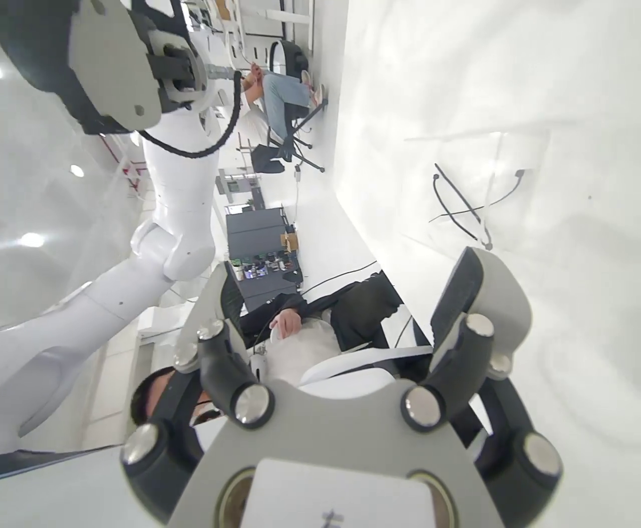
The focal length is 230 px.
Between the point at (331, 113) and the point at (425, 225), which is further from where the shot was taken? I think the point at (331, 113).
Between the point at (345, 301) and the point at (450, 474), which is further from where the shot was taken? I think the point at (345, 301).
Between the point at (179, 22) and the point at (290, 424), which is further from where the shot was taken? I think the point at (179, 22).
What is the depth value of the point at (276, 118)? Looks like 212 cm.
Measure how far the point at (425, 225) and the point at (179, 22) are from each other. About 29 cm apart.
